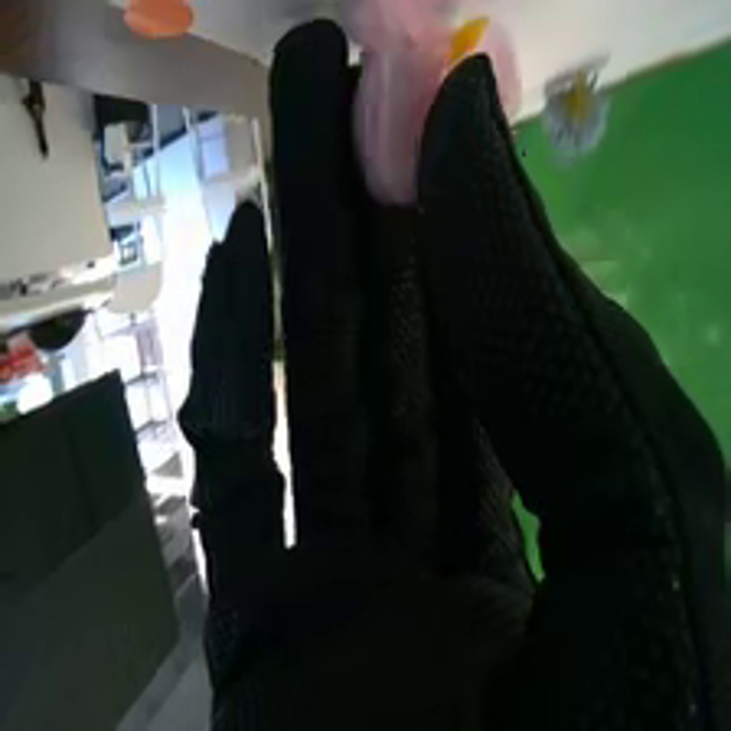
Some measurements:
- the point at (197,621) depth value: 3.34 metres.
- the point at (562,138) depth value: 0.22 metres.
